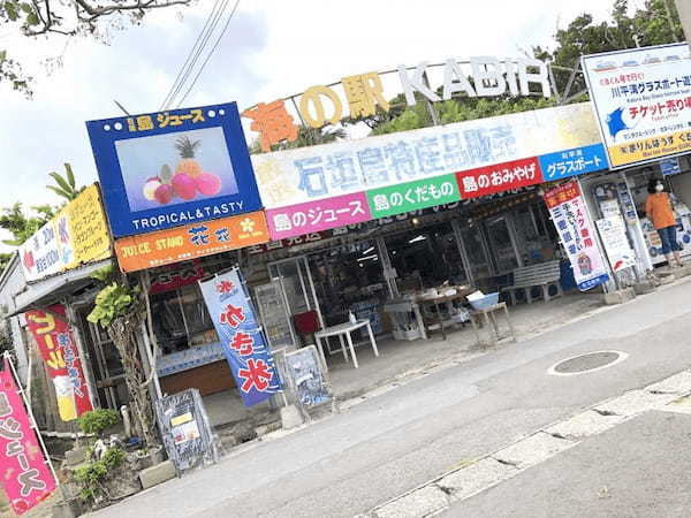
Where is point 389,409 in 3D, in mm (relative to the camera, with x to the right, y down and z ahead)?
(652, 2211, 7762)

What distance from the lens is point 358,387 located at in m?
9.88

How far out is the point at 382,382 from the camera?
978cm

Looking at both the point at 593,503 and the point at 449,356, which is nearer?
the point at 593,503

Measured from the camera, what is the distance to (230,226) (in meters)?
8.80

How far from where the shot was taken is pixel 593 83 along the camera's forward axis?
39.1 feet

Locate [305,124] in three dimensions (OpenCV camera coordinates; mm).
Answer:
(-758, -2561, 10070)

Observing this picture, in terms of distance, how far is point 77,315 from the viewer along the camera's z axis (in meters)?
12.1

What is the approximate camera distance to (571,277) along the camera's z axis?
14.3 m

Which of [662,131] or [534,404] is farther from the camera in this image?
[662,131]

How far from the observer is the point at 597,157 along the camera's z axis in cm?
1195

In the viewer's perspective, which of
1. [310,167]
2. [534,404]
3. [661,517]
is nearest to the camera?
[661,517]

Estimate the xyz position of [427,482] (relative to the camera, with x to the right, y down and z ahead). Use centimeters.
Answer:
(74, 202, 476)

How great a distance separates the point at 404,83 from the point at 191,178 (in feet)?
16.0

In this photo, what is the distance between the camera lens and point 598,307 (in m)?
11.3

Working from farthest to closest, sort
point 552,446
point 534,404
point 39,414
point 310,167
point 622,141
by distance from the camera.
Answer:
point 39,414 → point 622,141 → point 310,167 → point 534,404 → point 552,446

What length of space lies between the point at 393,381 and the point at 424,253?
8.45 m

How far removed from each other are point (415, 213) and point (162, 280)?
6.60 metres

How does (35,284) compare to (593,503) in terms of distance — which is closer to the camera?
(593,503)

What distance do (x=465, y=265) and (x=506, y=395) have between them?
10010mm

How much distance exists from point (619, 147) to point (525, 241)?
416cm

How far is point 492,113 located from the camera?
2458cm

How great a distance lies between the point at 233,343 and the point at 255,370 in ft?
1.86
